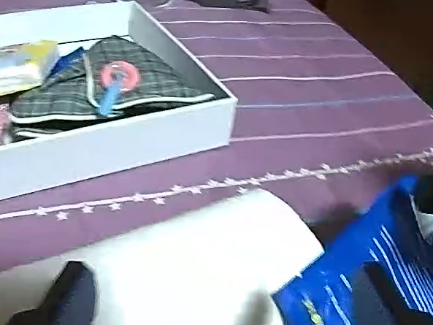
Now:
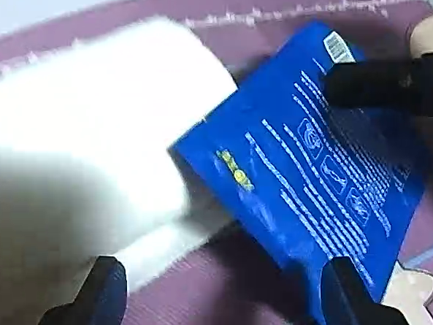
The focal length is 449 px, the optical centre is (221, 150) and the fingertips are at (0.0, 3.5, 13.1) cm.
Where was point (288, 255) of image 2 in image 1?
out of view
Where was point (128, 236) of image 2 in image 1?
out of view
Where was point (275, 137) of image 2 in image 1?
[347, 287]
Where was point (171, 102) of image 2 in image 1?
[268, 259]
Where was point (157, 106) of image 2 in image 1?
[255, 259]
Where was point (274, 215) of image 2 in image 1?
out of view
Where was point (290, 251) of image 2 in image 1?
out of view
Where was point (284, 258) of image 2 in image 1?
out of view
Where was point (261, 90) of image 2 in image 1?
[342, 249]
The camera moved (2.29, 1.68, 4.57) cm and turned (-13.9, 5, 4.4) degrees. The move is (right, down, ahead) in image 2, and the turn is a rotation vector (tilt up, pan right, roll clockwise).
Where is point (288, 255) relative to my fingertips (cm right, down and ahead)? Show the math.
Same point in image 1: out of view, so can't triangulate
Estimated depth: about 13.4 cm
Right of the camera = (x - centre x) * depth / focal length = (288 - 221) * 13.4 / 449 = 2.0 cm
Down from the camera = (y - centre y) * depth / focal length = (255 - 150) * 13.4 / 449 = 3.1 cm
Offset = (right, down, depth) - fingertips = (2.0, 3.1, 13.4) - (0.0, 3.5, 13.1) = (2.0, -0.4, 0.3) cm
Between the fingers? maybe
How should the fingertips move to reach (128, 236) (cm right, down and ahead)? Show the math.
Same point in image 1: out of view, so can't triangulate
Estimated depth: about 13.1 cm
Right of the camera = (x - centre x) * depth / focal length = (128 - 221) * 13.1 / 449 = -2.7 cm
Down from the camera = (y - centre y) * depth / focal length = (236 - 150) * 13.1 / 449 = 2.5 cm
Offset = (right, down, depth) - fingertips = (-2.7, 2.5, 13.1) - (0.0, 3.5, 13.1) = (-2.7, -1.0, 0.0) cm
Between the fingers? maybe
